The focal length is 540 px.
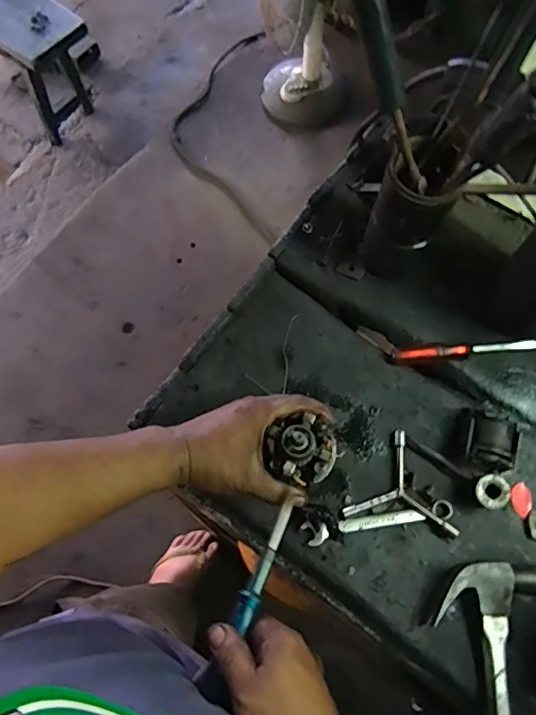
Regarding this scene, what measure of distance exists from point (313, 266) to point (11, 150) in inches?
75.66

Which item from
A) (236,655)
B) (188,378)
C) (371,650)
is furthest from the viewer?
(371,650)

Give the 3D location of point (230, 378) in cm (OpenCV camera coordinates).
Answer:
(-4.6, 2.6, 66.8)

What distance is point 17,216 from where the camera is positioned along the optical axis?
2045 millimetres

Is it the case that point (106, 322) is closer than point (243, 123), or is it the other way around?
point (106, 322)

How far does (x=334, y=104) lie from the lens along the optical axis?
6.317 feet

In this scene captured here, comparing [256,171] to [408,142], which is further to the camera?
[256,171]

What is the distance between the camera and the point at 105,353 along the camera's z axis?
1.596m

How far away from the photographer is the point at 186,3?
2441 millimetres

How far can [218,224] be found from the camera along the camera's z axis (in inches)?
68.76

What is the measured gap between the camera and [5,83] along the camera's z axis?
2.249 metres

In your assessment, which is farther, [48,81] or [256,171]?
[48,81]

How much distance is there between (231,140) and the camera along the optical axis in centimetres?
181.8

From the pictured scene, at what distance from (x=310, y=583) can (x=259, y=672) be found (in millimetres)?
223

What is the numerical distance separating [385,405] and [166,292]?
3.748 ft

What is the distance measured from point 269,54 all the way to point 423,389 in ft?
5.805

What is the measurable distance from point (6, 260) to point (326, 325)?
170.2 centimetres

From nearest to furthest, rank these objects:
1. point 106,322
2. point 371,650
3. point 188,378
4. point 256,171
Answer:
point 188,378 < point 371,650 < point 106,322 < point 256,171

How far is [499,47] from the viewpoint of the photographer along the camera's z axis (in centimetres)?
45.1

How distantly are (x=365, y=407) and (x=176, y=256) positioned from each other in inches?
46.86

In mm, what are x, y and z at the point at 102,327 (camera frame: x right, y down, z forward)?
(-494, -88, 1616)

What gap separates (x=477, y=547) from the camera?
599mm

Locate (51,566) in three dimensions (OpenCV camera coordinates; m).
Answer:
(-0.531, 0.511, 1.328)
